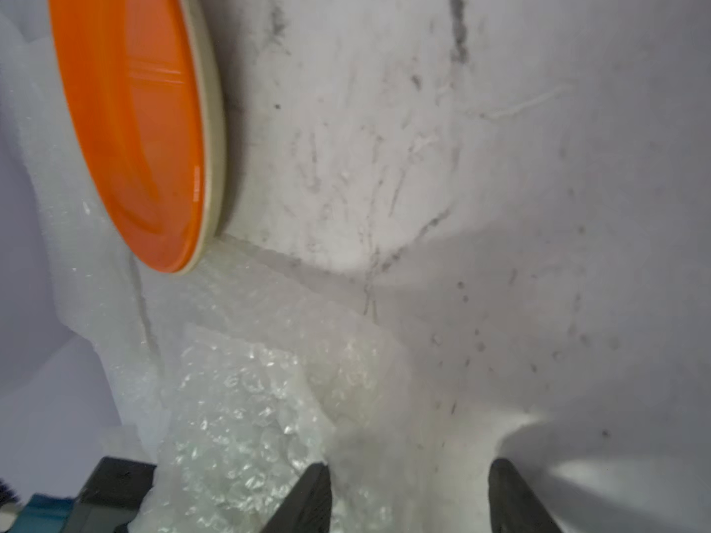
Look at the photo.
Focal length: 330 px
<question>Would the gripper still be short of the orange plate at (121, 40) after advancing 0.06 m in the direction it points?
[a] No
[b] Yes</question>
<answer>[b]</answer>
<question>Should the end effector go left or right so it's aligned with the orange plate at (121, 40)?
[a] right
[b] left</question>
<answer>[b]</answer>
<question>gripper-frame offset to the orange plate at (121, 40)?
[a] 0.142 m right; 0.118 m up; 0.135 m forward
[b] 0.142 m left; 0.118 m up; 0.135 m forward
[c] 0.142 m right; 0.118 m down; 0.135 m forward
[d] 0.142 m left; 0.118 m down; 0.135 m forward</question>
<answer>[b]</answer>
